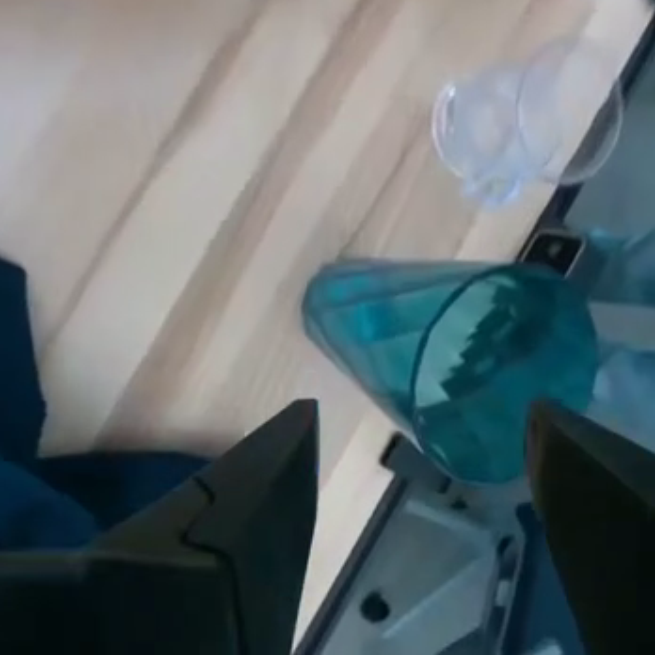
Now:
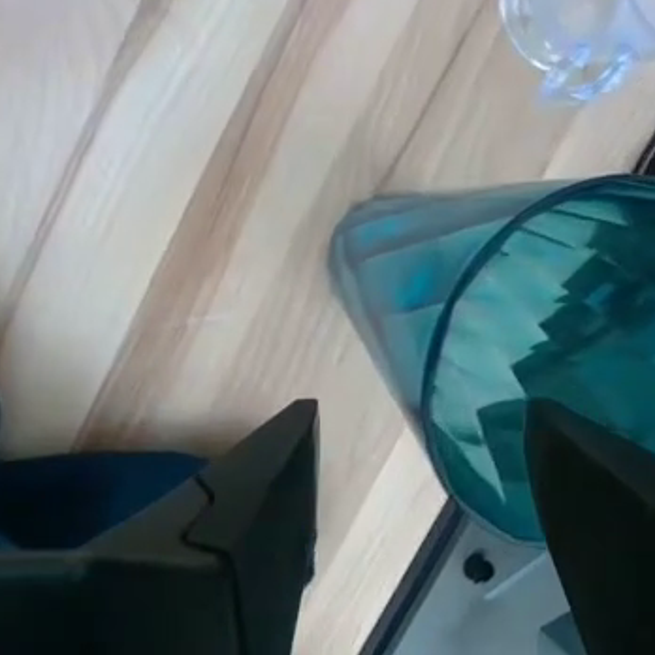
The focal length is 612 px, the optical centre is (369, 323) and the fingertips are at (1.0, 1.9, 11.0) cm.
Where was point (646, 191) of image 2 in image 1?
[529, 271]
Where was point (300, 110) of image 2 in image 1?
[289, 194]
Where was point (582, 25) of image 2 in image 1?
[488, 149]
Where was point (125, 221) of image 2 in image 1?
[153, 268]
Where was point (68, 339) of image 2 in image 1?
[100, 359]
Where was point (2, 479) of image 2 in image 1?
[43, 470]
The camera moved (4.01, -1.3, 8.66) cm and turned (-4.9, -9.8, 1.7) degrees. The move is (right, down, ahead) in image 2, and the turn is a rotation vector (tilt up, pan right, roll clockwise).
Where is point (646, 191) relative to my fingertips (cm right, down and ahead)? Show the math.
In image 1: (529, 271)
Lens distortion: small
With the camera's turn undone = (529, 271) rotated by (4.9, 9.8, -1.7) degrees = (647, 206)
Disparity in y = 206 - 191 = 15 px
Pixels from centre = 206 - 323 = -117 px
Depth = (focal length · move down - pixels from centre · move ahead) / disparity = (612 · (-1.3) - (-117) · 8.66) / 15 = (-795.6 - (-1013.22)) / 15 = 217.62 / 15 = 14.5 cm
Right of the camera = (x - centre x) · depth / focal length = (646 - 369) · 14.5 / 612 = 6.6 cm
Down from the camera = (y - centre y) · depth / focal length = (191 - 323) · 14.5 / 612 = -3.1 cm
Offset = (right, down, depth) - fingertips = (6.6, -3.1, 14.5) - (1.0, 1.9, 11.0) = (5.6, -5.0, 3.5) cm
Between the fingers? no
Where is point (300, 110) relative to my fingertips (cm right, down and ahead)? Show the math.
In image 1: (289, 194)
Lens distortion: small
With the camera's turn undone = (289, 194) rotated by (4.9, 9.8, -1.7) degrees = (389, 140)
Disparity in x = 389 - 300 = 89 px
Pixels from centre = 389 - 369 = 20 px
Depth = (focal length · move right - pixels from centre · move ahead) / disparity = (612 · 4.01 - 20 · 8.66) / 89 = (2454.12 - 173.2) / 89 = 2280.92 / 89 = 25.6 cm
Right of the camera = (x - centre x) · depth / focal length = (300 - 369) · 25.6 / 612 = -2.9 cm
Down from the camera = (y - centre y) · depth / focal length = (110 - 323) · 25.6 / 612 = -8.9 cm
Offset = (right, down, depth) - fingertips = (-2.9, -8.9, 25.6) - (1.0, 1.9, 11.0) = (-3.9, -10.8, 14.6) cm
Between the fingers? no
